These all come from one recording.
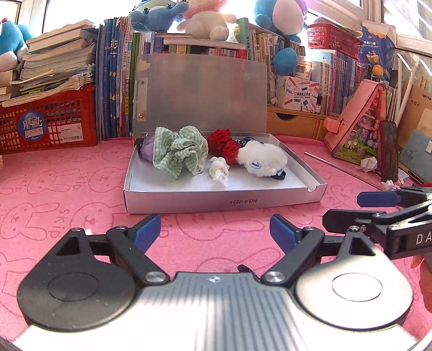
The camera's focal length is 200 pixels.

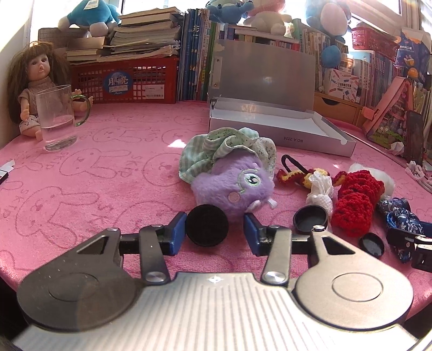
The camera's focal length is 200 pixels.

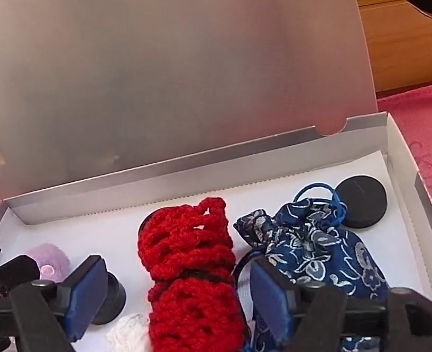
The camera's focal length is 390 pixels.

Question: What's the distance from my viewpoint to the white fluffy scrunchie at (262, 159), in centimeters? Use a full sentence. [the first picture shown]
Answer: From the lens, the white fluffy scrunchie at (262, 159) is about 32.0 cm away.

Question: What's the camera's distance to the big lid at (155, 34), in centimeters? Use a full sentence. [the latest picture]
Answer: The estimated depth of the big lid at (155, 34) from the camera is 23.9 cm.

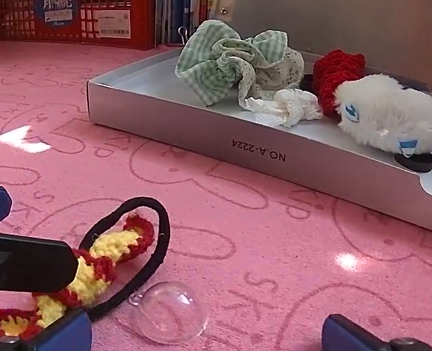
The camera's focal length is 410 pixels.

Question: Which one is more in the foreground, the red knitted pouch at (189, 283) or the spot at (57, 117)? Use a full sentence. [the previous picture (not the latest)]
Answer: In the comparison between the red knitted pouch at (189, 283) and the spot at (57, 117), the closer to the camera is the red knitted pouch at (189, 283).

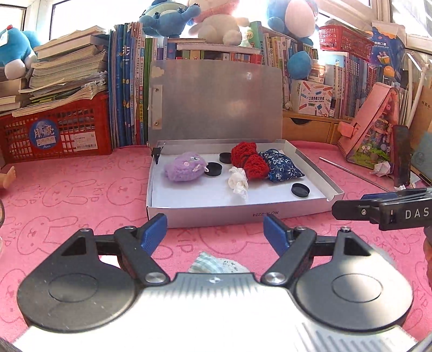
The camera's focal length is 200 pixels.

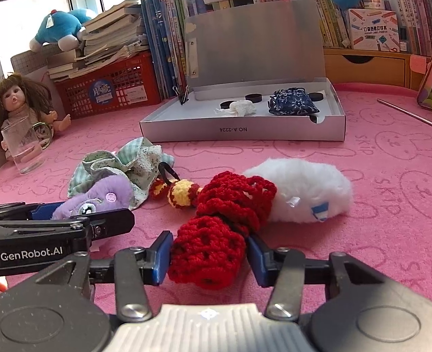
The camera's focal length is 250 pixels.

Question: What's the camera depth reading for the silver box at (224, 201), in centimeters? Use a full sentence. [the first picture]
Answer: The distance between the camera and the silver box at (224, 201) comes out to 25.1 cm.

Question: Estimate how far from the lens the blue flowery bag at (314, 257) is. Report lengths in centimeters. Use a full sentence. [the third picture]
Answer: The range from the camera to the blue flowery bag at (314, 257) is 17.6 cm.

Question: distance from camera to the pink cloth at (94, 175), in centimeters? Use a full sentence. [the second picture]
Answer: The z-distance from the camera to the pink cloth at (94, 175) is 21.8 cm.

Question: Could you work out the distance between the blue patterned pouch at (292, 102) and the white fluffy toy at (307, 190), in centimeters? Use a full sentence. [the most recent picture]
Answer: The distance of the blue patterned pouch at (292, 102) from the white fluffy toy at (307, 190) is about 25.1 cm.

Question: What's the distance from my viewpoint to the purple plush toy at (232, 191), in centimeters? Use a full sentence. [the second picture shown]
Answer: The distance between the camera and the purple plush toy at (232, 191) comes out to 16.3 cm.

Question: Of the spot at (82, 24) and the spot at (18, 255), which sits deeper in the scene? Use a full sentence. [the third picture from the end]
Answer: Looking at the spot at (82, 24) and the spot at (18, 255), the one further back is the spot at (82, 24).

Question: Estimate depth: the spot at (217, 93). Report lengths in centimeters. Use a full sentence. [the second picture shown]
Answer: Measured from the camera, the spot at (217, 93) is 53.7 cm away.

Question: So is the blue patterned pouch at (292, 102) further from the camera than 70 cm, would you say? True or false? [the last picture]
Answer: false

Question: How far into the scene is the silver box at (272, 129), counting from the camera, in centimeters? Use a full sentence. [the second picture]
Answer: Seen from the camera, the silver box at (272, 129) lies at a depth of 33.4 cm.

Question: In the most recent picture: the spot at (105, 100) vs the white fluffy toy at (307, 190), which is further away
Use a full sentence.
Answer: Comparing the white fluffy toy at (307, 190) and the spot at (105, 100), the more distant object is the spot at (105, 100).

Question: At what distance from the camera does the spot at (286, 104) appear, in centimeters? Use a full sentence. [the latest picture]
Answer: The camera depth at the spot at (286, 104) is 37.6 cm.

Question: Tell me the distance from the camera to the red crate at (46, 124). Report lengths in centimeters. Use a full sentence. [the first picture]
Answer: From where the picture was taken, the red crate at (46, 124) is about 34.7 cm away.

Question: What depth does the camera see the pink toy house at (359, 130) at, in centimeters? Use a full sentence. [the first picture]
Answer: The picture puts the pink toy house at (359, 130) at a depth of 44.4 cm.

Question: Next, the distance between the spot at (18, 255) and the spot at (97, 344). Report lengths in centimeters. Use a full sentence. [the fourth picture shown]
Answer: The spot at (18, 255) and the spot at (97, 344) sit about 5.6 cm from each other.

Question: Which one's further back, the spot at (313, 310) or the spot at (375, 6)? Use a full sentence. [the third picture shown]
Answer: Comparing the spot at (313, 310) with the spot at (375, 6), the object at greater depth is the spot at (375, 6).

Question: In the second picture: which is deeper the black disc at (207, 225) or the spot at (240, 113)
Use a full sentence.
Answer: Of the black disc at (207, 225) and the spot at (240, 113), the more distant from the viewpoint is the spot at (240, 113).

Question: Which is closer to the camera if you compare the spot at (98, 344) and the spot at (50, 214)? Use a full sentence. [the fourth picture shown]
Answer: The spot at (98, 344) and the spot at (50, 214) differ in depth, and the closer of them is the spot at (98, 344).

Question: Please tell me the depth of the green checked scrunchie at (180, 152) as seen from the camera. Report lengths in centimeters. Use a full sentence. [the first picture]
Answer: Looking through the camera, the green checked scrunchie at (180, 152) is about 30.2 cm away.

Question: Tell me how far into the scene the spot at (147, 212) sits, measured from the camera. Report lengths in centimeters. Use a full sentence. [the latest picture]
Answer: The spot at (147, 212) appears at a camera distance of 24.0 cm.

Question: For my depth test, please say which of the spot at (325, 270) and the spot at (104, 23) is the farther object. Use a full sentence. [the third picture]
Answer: Ranking the spot at (325, 270) and the spot at (104, 23) by depth, the farther comes out as the spot at (104, 23).

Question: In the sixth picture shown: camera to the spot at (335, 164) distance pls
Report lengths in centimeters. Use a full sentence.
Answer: The z-distance from the camera to the spot at (335, 164) is 25.4 cm.

